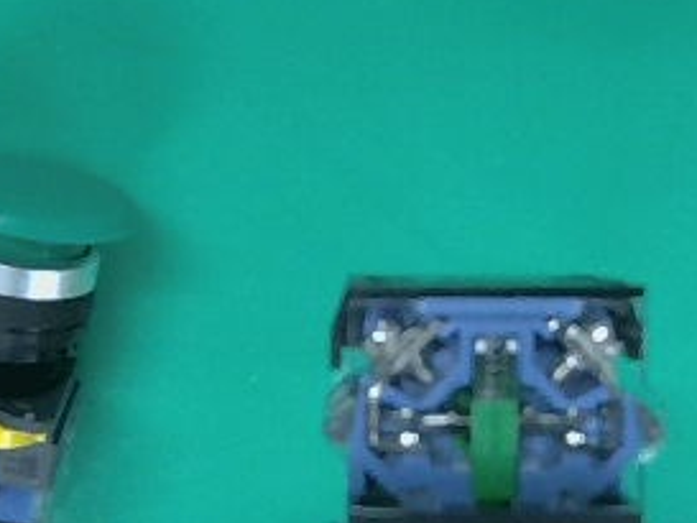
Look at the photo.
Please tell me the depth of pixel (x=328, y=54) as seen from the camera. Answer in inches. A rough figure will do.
9
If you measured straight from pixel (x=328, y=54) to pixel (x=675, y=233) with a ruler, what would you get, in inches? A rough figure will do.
3
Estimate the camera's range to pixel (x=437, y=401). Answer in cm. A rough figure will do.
14
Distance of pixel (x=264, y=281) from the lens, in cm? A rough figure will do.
25
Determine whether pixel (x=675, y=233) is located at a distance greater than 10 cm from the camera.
Yep.
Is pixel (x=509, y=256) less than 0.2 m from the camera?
Nope.
